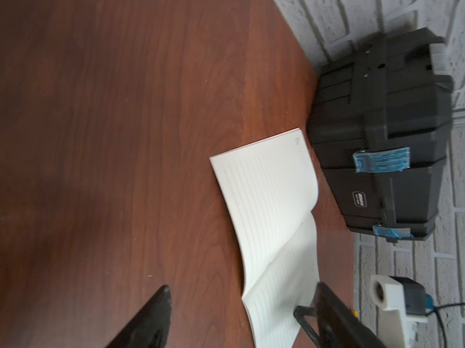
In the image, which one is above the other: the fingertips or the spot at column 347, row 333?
the fingertips
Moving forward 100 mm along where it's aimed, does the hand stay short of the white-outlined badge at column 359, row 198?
yes
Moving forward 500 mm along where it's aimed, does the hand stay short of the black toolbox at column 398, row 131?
no
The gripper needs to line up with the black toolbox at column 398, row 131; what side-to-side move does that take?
right: 0.206 m
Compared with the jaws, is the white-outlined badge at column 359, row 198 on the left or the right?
right
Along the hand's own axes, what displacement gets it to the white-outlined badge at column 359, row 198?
right: 0.241 m, down: 0.142 m and forward: 0.294 m
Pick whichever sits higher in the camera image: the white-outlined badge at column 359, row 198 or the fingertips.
the white-outlined badge at column 359, row 198
